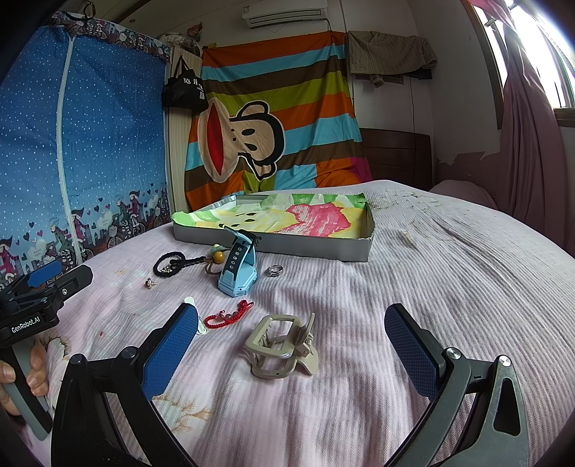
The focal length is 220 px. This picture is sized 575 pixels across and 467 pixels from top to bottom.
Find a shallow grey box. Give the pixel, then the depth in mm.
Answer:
(316, 250), 297 mm

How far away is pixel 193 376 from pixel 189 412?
35mm

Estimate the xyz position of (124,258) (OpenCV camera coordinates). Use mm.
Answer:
(-262, 26, 280)

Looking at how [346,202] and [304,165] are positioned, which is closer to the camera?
[346,202]

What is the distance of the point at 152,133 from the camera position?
987mm

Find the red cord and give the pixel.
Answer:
[228, 316]

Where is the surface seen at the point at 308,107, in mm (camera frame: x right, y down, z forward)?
(149, -1038, 1475)

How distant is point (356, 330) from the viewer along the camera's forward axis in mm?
181

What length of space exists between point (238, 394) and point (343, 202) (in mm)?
445

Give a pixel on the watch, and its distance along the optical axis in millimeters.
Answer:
(239, 266), 248 millimeters

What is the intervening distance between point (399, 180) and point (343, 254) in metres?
1.617

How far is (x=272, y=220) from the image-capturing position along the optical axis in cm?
47.0

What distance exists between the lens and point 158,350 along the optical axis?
2.61 inches

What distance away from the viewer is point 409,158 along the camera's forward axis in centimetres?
150.9

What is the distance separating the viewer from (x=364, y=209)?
1.511 feet

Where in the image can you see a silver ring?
(275, 269)

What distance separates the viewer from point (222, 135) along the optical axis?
1.424 m

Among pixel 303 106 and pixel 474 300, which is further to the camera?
pixel 303 106

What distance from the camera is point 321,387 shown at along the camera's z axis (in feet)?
0.451

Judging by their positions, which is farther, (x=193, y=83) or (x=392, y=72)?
(x=392, y=72)

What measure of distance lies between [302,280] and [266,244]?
8.7cm
